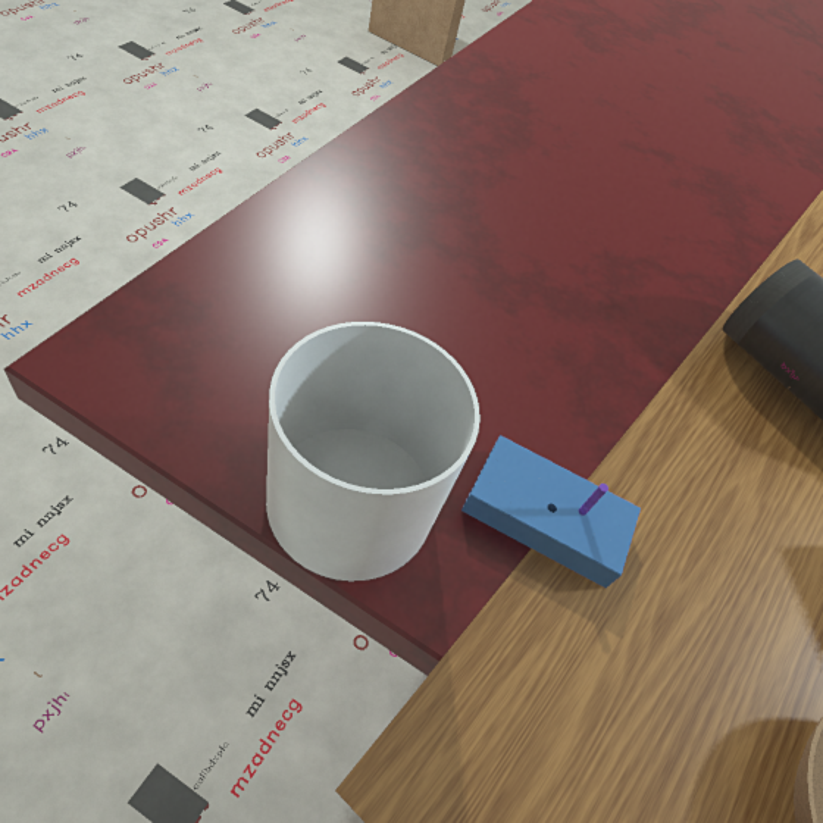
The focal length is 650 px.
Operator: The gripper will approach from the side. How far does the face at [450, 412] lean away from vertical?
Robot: ~0 deg
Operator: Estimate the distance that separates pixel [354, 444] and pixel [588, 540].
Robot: ~5 inches
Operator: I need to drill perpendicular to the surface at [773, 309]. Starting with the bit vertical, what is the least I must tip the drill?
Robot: ~60 deg
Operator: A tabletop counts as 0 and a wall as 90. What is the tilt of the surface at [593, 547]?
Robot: ~0 deg
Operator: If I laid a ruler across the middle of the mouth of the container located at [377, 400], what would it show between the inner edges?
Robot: ~3 inches
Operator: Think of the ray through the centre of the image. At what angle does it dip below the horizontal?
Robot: ~53 deg
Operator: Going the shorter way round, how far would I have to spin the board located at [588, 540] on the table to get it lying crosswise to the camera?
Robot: ~26 deg
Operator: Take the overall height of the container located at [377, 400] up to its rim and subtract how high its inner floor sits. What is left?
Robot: ~3 inches
